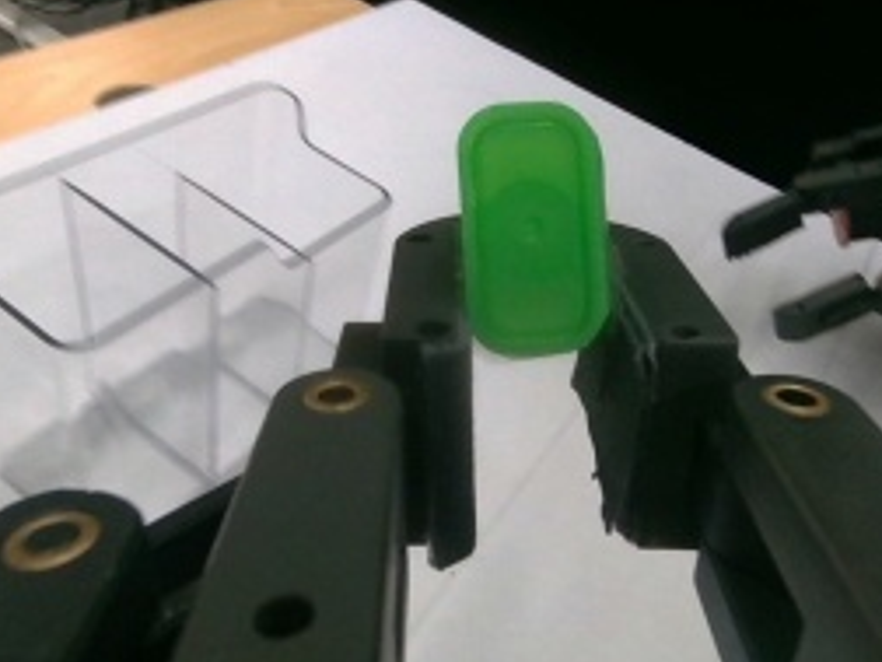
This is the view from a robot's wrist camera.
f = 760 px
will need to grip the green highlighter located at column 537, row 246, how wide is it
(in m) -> 0.017 m.
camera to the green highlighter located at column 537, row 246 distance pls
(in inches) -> 3.6 in.
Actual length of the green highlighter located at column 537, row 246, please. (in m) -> 0.030 m.
